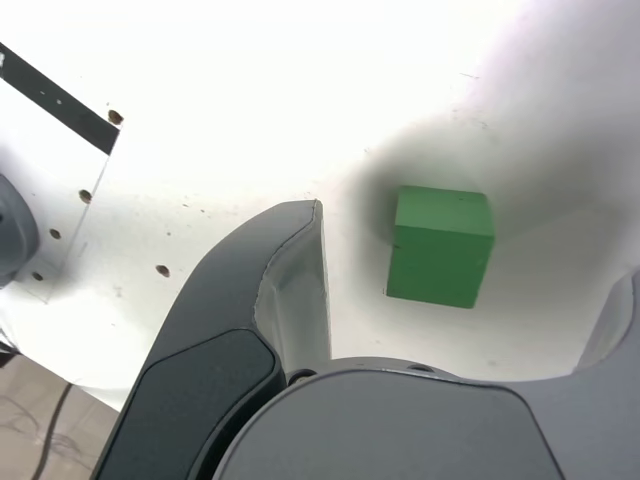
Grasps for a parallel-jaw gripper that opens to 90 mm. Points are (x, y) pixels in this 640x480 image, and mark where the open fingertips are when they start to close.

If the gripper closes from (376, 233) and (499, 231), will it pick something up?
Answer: Yes

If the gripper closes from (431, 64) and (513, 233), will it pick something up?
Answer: No

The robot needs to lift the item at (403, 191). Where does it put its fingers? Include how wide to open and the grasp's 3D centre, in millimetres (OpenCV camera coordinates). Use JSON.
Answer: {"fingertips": [[372, 224], [501, 241]], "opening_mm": 62, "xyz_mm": [58, -4, 192]}

